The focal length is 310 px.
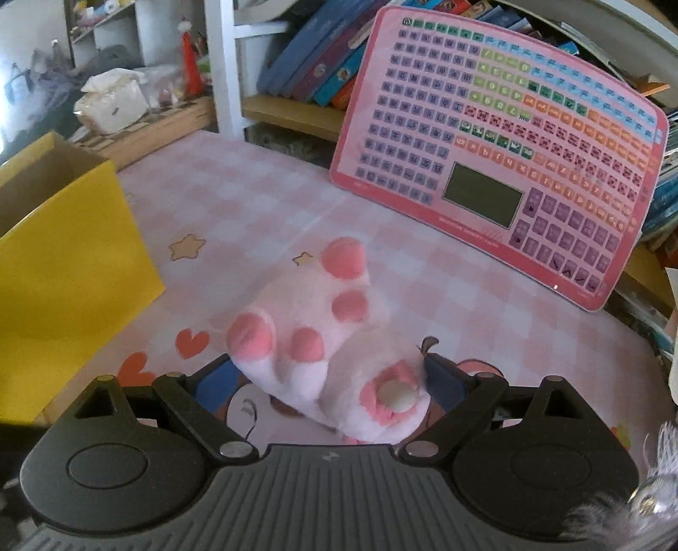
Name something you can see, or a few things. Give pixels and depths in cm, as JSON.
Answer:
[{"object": "plush paw", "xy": [326, 339], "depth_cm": 10.7}]

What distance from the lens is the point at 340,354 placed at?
10.5cm

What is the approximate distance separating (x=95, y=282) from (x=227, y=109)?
13.53 inches

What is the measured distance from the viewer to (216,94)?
1.285 feet

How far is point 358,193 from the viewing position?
0.319 m

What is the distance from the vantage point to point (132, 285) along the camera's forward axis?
0.661ft

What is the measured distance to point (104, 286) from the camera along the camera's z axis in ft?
0.588

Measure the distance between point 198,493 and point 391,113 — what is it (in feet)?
1.043

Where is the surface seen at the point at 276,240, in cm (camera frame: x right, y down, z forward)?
(-4.4, -3.6, 27.4)

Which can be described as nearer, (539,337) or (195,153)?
(539,337)

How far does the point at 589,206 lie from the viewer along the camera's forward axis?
20.2cm

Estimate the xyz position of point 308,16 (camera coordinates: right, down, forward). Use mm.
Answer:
(-26, -371, 328)

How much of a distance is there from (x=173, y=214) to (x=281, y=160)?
5.90 inches

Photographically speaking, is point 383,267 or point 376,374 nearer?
point 376,374

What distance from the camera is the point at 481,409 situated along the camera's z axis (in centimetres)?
7.1

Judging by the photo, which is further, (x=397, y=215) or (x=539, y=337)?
(x=397, y=215)

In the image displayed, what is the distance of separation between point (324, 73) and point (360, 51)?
0.067 m

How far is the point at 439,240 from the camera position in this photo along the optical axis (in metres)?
0.279
